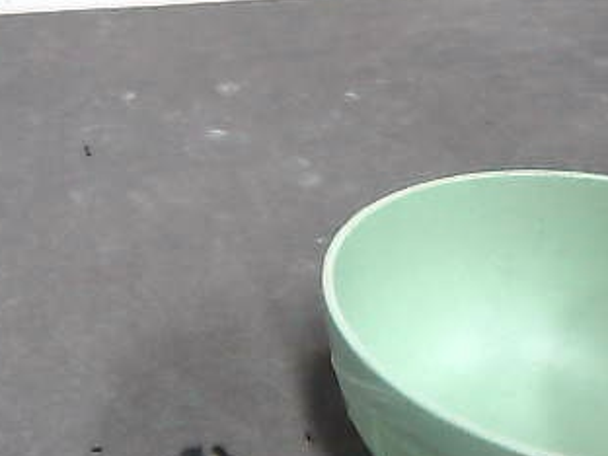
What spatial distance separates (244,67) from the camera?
62.2 cm

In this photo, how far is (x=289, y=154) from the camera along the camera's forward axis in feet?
1.65

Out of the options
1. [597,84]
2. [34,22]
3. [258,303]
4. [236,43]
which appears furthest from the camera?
[34,22]

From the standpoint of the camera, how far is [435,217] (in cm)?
30.8

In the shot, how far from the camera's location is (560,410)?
309 mm

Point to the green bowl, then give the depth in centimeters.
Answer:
[570,365], 31.7 centimeters

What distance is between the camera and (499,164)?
0.50 meters

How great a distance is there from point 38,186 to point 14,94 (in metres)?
0.14

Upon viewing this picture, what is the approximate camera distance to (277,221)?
433mm

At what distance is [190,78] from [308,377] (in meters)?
0.32

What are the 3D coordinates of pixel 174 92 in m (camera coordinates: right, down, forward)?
(-0.084, -0.088, 0.579)

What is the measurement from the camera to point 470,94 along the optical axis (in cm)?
58.5

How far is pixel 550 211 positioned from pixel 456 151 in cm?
19.5

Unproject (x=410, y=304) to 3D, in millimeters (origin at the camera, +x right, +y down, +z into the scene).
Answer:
(36, 26, 307)

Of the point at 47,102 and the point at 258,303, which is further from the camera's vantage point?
the point at 47,102

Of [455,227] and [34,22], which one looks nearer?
[455,227]

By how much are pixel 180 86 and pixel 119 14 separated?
0.17m

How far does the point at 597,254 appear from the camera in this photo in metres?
0.32
